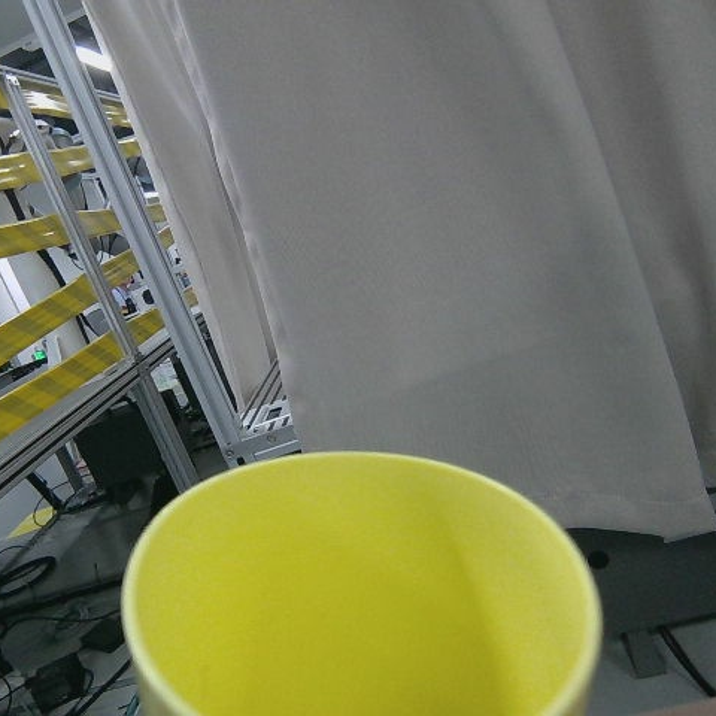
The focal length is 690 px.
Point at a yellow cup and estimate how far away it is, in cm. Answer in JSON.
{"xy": [321, 582], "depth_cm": 15.7}
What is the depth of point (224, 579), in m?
0.143
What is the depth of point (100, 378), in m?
1.897
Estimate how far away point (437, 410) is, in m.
0.824
